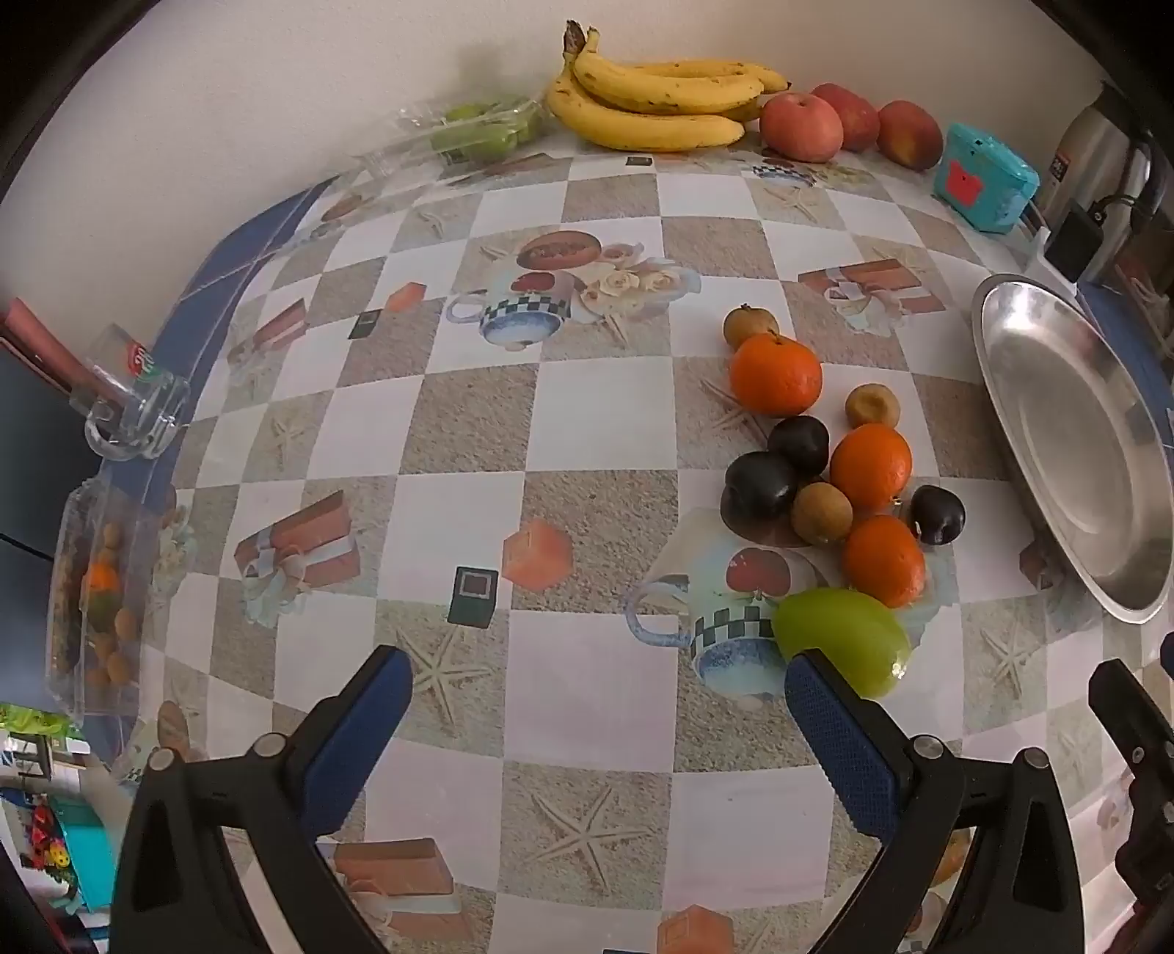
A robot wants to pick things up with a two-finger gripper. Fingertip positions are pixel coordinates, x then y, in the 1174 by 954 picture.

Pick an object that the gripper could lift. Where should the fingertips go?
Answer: [[920, 469], [936, 572]]

